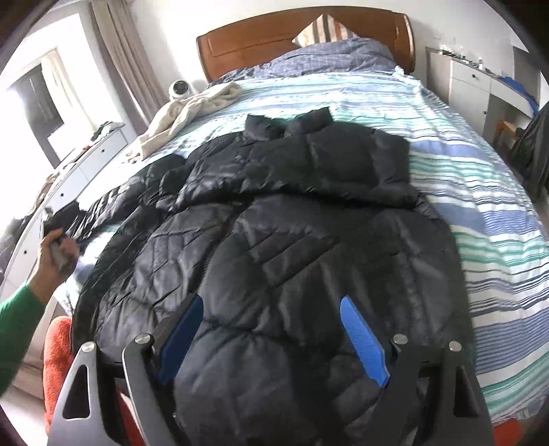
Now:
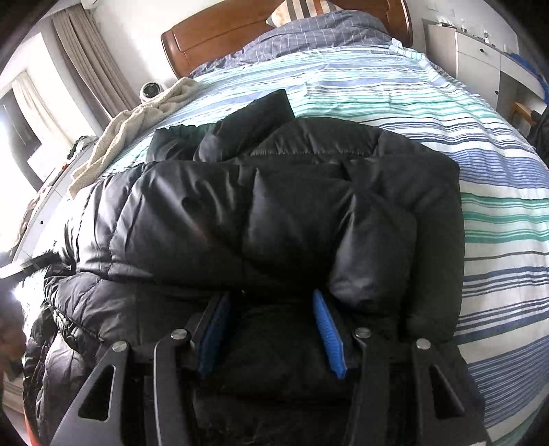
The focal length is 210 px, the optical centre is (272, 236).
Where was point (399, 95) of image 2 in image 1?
[391, 113]
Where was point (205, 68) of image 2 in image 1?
[235, 75]
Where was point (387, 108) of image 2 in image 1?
[382, 121]
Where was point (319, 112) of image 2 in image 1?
[345, 120]
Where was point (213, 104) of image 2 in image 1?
[264, 106]
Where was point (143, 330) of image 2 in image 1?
[299, 171]
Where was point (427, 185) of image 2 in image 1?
[392, 144]
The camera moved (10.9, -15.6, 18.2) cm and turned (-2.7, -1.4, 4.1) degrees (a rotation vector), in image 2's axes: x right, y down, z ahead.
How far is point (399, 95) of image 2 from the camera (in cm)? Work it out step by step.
Match in image 1: (391, 113)
Lens distortion: too large to triangulate
Estimated depth ≈ 25.3 cm
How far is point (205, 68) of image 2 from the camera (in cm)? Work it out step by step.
Match in image 1: (235, 75)
Lens distortion: too large to triangulate
Estimated depth ≈ 107.6 cm
